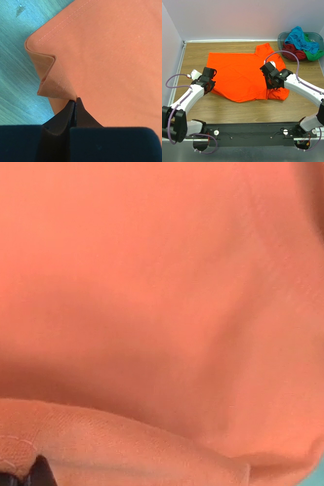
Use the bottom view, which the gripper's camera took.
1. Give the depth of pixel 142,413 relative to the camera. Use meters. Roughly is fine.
0.26 meters
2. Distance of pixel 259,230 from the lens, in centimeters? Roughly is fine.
25 centimeters
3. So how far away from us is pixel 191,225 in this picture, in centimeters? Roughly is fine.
24 centimeters
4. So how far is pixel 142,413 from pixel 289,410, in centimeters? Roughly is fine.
6 centimeters
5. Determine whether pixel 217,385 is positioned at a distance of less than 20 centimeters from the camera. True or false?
false
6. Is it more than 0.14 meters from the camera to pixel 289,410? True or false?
true
